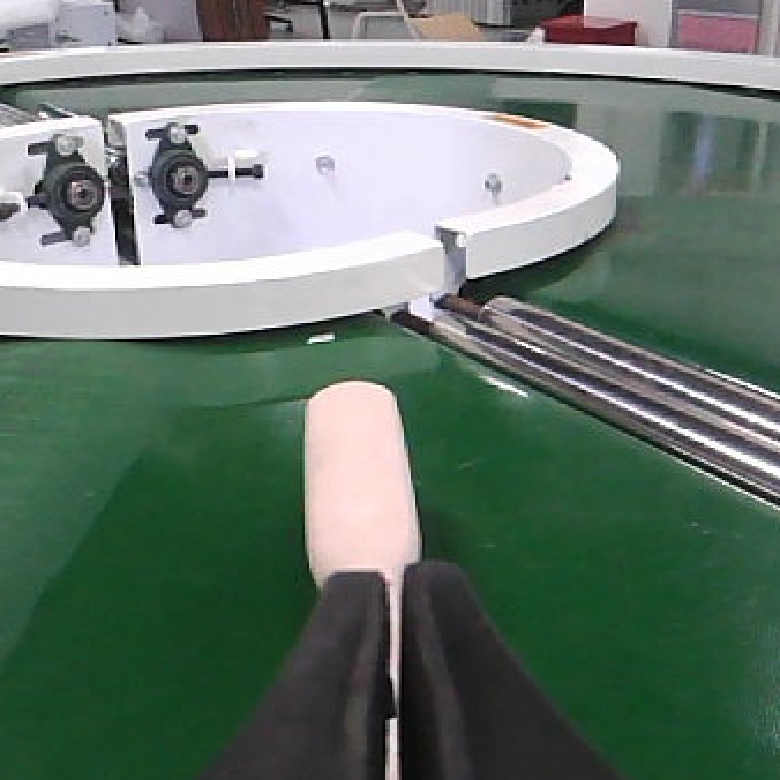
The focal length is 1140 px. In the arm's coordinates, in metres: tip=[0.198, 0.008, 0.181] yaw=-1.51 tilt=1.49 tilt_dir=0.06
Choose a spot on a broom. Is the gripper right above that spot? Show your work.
Broom: pixel (358, 485)
Where the gripper would land: below the image
Offset right in the image ≈ -0.008 m
Offset up in the image ≈ 0.245 m
Image right, in the arm's axes = (cos(yaw), sin(yaw)) = (cos(-1.51), sin(-1.51)) = (0.061, -0.998)
Image up, in the arm's axes = (-sin(yaw), cos(yaw)) = (0.998, 0.061)
Move = offset right × image right + offset up × image up = -0.008 × (0.061, -0.998) + 0.245 × (0.998, 0.061) = (0.244, 0.023) m
Goal = tip + move = (0.198, 0.008) + (0.244, 0.023) = (0.442, 0.031) m
Length of the move = √(0.244² + 0.023²) = 0.245 m
Lined up (within 0.02 m)? 0.245 ≥ 0.02, so no
